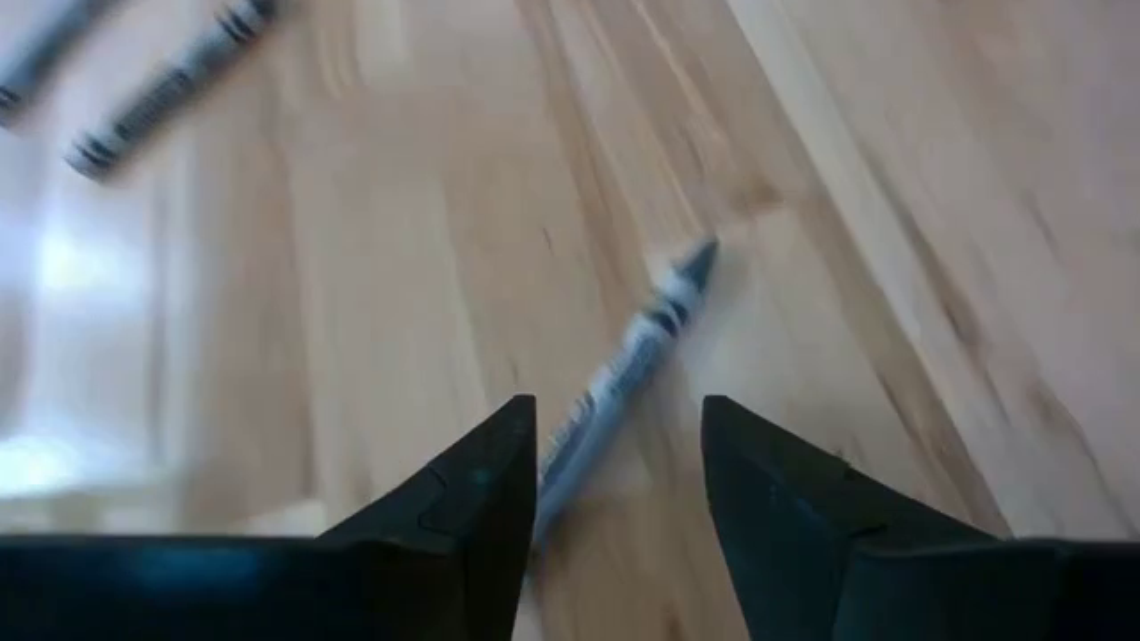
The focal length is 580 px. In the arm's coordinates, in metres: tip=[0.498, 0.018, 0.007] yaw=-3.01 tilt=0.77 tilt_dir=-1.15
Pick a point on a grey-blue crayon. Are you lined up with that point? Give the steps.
Grey-blue crayon: pixel (583, 437)
Where the gripper would land if lowered straight down: (637, 437)
Gap right in the picture ≈ -0.011 m
Gap up in the picture ≈ 0.000 m
Picture right, in the arm's axes = (cos(yaw), sin(yaw)) = (cos(-3.01), sin(-3.01)) = (-0.991, -0.131)
Picture up, in the arm's axes = (-sin(yaw), cos(yaw)) = (0.131, -0.991)
Move = gap right · picture right + gap up · picture up = -0.011 · (-0.991, -0.131) + 0.000 · (0.131, -0.991) = (0.011, 0.001) m
Target = tip + move = (0.498, 0.018) + (0.011, 0.001) = (0.509, 0.019) m
Length of the move = √(0.011² + 0.001²) = 0.011 m
Lined up (within 0.02 m)? 0.011 < 0.02, so yes
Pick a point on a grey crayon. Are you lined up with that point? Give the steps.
Grey crayon: pixel (54, 38)
Where the gripper would land if lowered straight down: (637, 437)
Gap right in the picture ≈ -0.209 m
Gap up in the picture ≈ 0.157 m
Picture right, in the arm's axes = (cos(yaw), sin(yaw)) = (cos(-3.01), sin(-3.01)) = (-0.991, -0.131)
Picture up, in the arm's axes = (-sin(yaw), cos(yaw)) = (0.131, -0.991)
Move = gap right · picture right + gap up · picture up = -0.209 · (-0.991, -0.131) + 0.157 · (0.131, -0.991) = (0.228, -0.128) m
Target = tip + move = (0.498, 0.018) + (0.228, -0.128) = (0.726, -0.110) m
Length of the move = √(0.228² + (-0.128)²) = 0.261 m
Lined up (within 0.02 m)? 0.261 ≥ 0.02, so no
